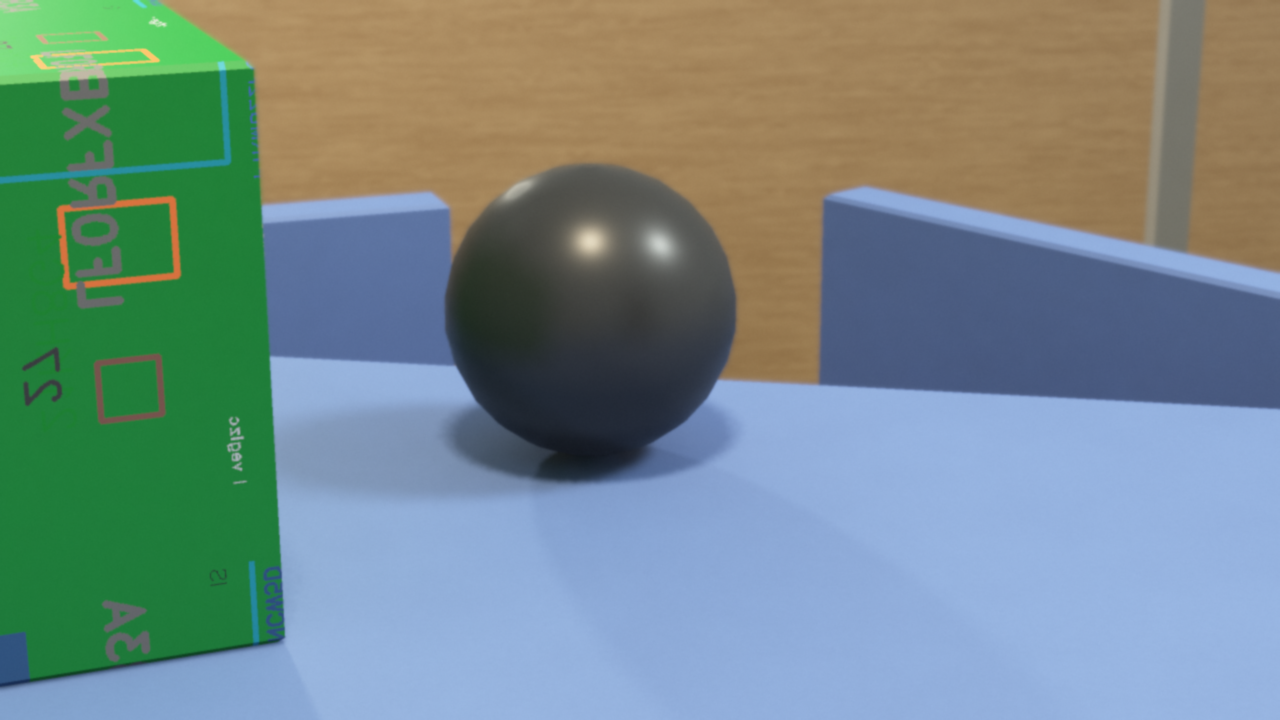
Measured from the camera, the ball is 11.8 in away.
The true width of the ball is 1.6 in.
